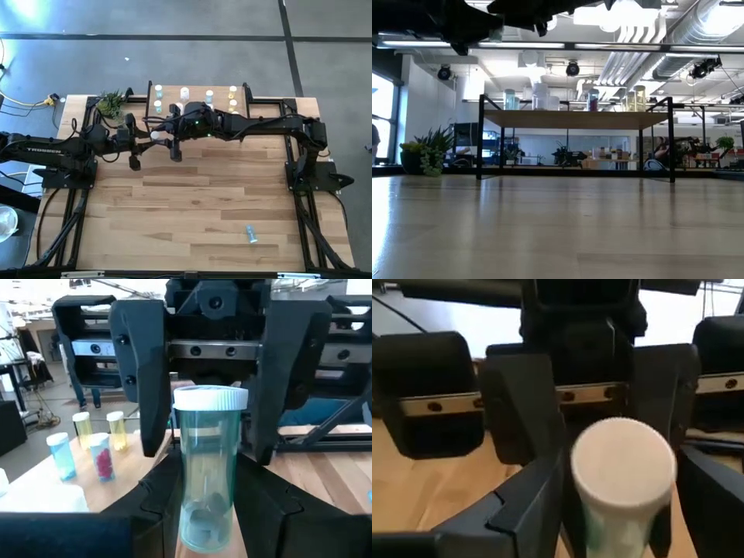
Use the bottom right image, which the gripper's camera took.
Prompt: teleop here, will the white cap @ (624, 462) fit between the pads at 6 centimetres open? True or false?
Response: true

